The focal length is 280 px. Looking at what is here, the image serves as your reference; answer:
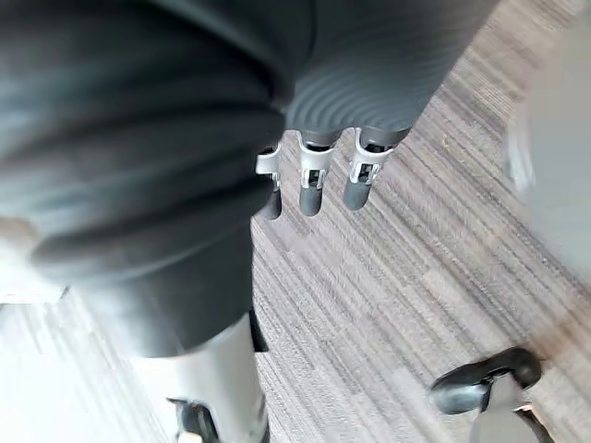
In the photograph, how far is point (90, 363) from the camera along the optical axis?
0.992m

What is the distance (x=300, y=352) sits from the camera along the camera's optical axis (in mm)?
656

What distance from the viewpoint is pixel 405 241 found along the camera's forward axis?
0.567 meters

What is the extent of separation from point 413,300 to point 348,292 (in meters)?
0.128

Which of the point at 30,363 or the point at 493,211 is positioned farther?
the point at 30,363

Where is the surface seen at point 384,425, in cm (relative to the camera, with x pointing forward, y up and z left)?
(58.3, -40.1, -19.9)

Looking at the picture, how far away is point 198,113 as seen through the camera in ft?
0.156

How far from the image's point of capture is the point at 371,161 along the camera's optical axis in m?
0.144

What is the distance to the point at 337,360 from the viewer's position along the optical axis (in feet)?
2.038

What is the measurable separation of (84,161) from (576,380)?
0.719 m

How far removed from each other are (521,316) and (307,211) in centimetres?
52.1

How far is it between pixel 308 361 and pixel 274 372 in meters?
0.099

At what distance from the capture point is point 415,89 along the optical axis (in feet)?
0.256

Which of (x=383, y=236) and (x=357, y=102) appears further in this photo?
(x=383, y=236)

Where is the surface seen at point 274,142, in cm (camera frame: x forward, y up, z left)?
(7.0, 2.2, 0.3)

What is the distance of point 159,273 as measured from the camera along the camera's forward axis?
5.5 centimetres

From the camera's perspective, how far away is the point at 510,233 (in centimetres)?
50.2

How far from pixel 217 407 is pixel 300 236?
589 millimetres

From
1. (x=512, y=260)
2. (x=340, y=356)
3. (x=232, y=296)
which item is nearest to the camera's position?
(x=232, y=296)

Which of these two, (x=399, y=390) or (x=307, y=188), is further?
(x=399, y=390)

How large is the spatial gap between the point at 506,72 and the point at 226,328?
679 mm

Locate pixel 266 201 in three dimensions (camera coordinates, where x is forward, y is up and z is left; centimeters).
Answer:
(7.1, 0.8, 0.6)

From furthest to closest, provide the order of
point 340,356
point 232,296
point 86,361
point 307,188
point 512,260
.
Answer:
point 86,361, point 340,356, point 512,260, point 307,188, point 232,296
